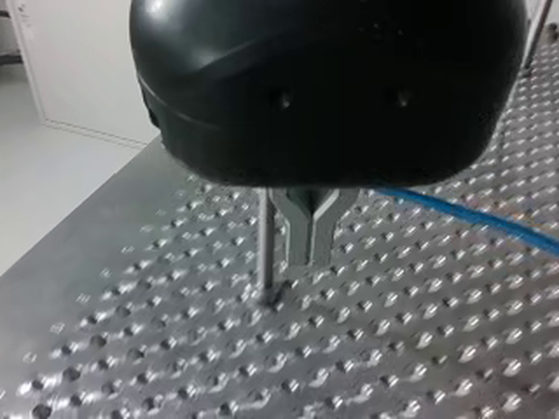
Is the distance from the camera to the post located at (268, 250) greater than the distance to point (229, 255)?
No.
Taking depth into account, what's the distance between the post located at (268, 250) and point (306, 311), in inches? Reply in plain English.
The estimated distance from point (306, 311) to the post located at (268, 250) is 1.5 in.
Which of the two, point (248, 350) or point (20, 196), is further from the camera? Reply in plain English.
Of point (248, 350) and point (20, 196), the one farther from the camera is point (20, 196).
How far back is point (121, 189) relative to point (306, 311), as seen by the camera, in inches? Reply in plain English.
The difference in camera distance, point (121, 189) minus point (306, 311), is 3.0 in.
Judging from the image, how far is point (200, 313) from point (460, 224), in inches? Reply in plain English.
The segment joining point (200, 313) and point (460, 224) has a length of 6.7 in.
